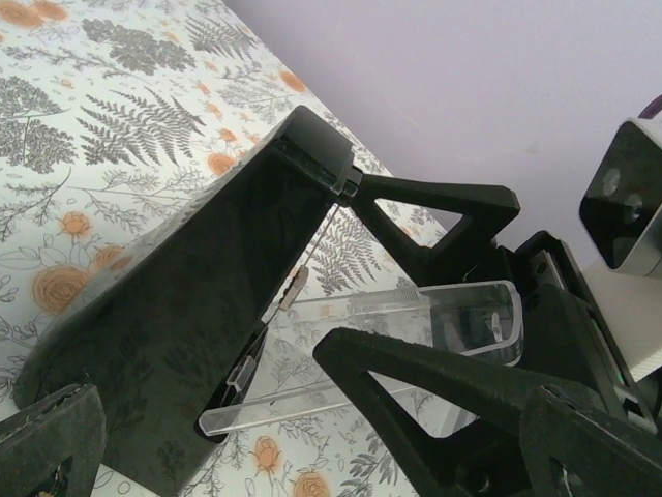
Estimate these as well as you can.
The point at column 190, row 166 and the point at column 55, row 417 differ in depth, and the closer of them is the point at column 55, row 417.
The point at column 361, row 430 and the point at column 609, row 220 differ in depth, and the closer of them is the point at column 609, row 220.
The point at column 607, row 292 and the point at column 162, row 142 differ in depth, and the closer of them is the point at column 607, row 292.
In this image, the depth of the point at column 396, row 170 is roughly 734mm.
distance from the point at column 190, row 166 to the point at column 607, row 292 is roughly 351mm
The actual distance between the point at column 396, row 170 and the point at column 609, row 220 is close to 586mm.
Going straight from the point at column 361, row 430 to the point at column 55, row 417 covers 300mm.
